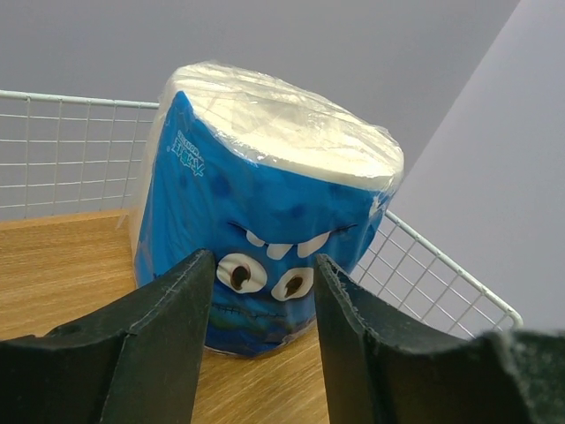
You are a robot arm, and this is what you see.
- further back: point column 170, row 29 or point column 189, row 146: Point column 170, row 29.
- the blue-wrapped paper towel roll seen at column 265, row 203 camera depth: 12.8cm.
- camera range gap point column 127, row 280 over point column 270, row 312: 2.9cm.
- point column 245, row 257 observed depth: 14.1cm.
- point column 170, row 29 → the blue-wrapped paper towel roll seen at column 265, row 203 length: 27.3cm.
